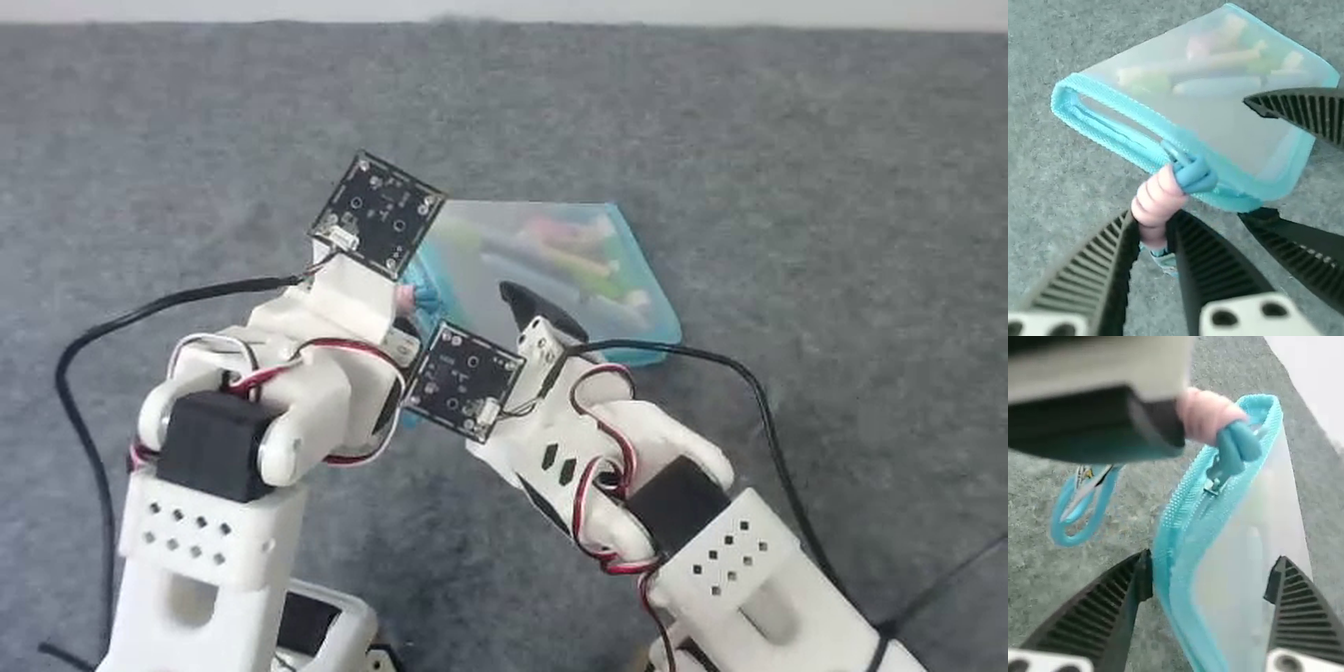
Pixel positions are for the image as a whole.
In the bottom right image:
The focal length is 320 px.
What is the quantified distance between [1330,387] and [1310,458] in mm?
116

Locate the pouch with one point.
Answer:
(1241, 546)

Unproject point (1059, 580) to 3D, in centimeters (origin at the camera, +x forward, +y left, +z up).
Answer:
(22.3, 8.1, -5.4)

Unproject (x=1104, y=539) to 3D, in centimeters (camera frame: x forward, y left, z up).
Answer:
(24.8, 5.6, -2.8)

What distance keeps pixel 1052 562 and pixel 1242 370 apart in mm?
336

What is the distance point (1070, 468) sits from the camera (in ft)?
0.851

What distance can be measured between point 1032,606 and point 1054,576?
23 mm

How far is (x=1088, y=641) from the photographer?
3.21 inches

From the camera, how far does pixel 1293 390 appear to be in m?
0.442

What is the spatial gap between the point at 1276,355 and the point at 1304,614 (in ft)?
1.511

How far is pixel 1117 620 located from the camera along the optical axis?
0.091m

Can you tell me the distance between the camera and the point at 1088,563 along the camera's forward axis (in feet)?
0.775

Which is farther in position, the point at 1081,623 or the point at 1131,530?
the point at 1131,530

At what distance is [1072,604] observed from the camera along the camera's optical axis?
93 mm

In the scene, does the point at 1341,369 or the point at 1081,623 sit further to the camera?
the point at 1341,369

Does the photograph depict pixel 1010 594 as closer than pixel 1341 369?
Yes

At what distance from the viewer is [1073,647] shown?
79 mm

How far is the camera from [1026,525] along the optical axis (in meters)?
0.228
